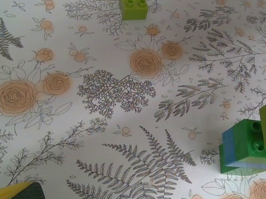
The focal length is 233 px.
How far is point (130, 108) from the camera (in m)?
0.256
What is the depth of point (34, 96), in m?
0.238
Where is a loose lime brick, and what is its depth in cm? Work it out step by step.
Position in the image: (133, 3)
Edge pixels: (120, 5), (147, 5)
Apparent span = 147 − 120 = 27 px
Actual span ≈ 3.6 cm
Depth = focal length × actual span ÷ apparent span = 233 × 3.6 ÷ 27 = 31.1 cm
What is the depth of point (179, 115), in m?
0.265
